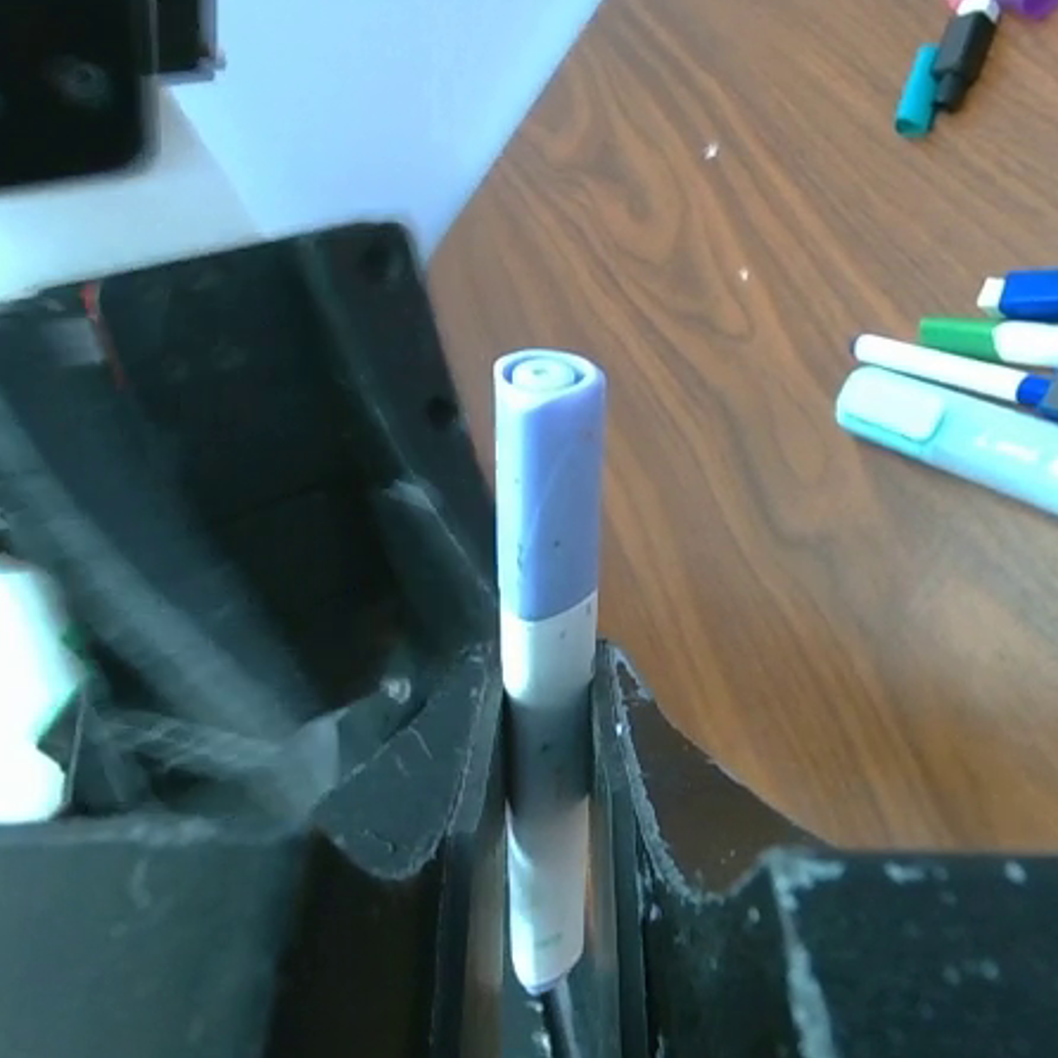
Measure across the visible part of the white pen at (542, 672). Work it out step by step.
Real size ≈ 1.1 cm
Opposite edges: (504, 672), (591, 672)
Size in pixels = 591 − 504 = 87 px
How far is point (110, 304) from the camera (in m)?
0.163
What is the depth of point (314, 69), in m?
0.624
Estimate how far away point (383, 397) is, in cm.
18.1
